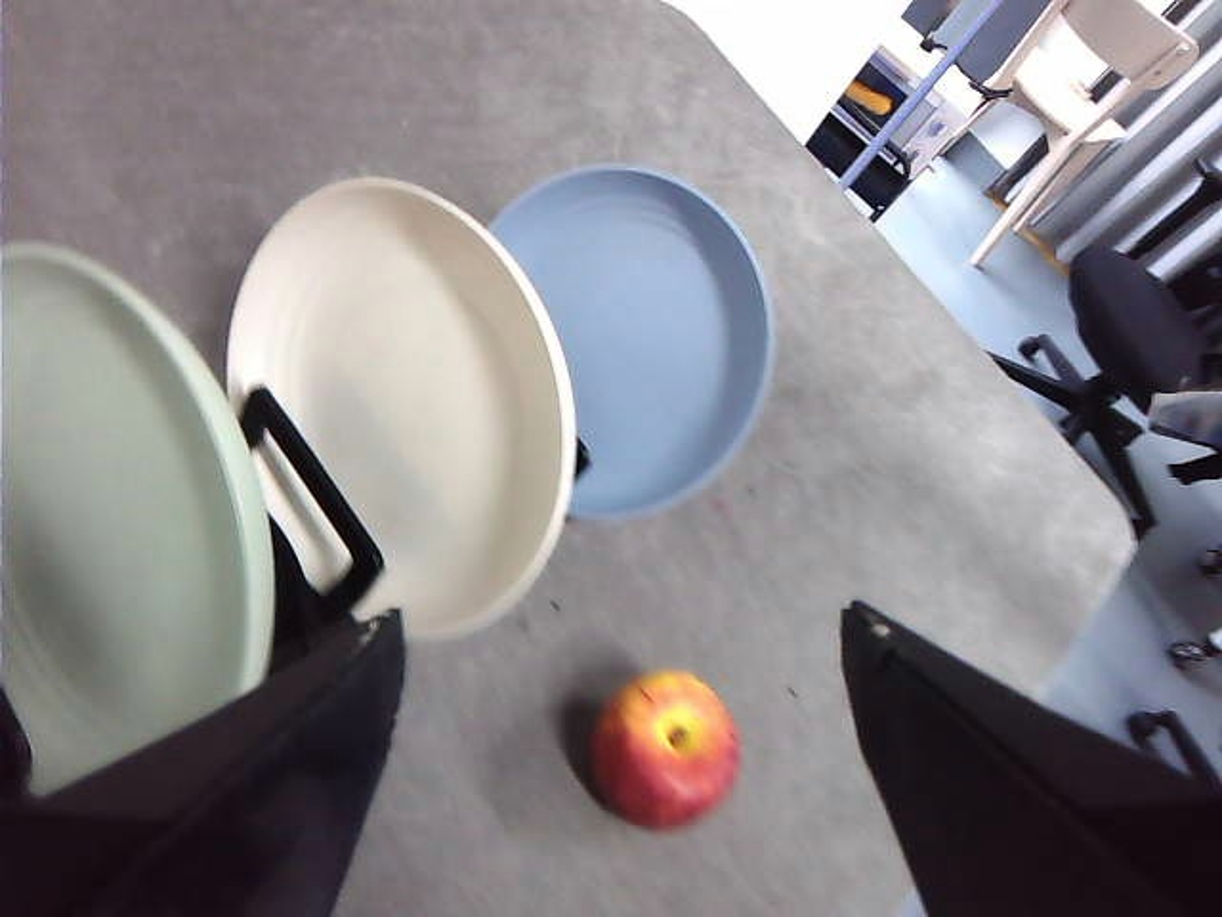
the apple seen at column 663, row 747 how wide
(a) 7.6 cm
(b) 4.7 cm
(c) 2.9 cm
(a) 7.6 cm
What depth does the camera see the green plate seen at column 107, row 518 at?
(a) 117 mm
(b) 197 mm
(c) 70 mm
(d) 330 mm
(d) 330 mm
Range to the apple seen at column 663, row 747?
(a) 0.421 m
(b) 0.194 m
(a) 0.421 m
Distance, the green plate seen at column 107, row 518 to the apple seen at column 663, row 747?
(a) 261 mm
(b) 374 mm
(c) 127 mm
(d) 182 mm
(a) 261 mm
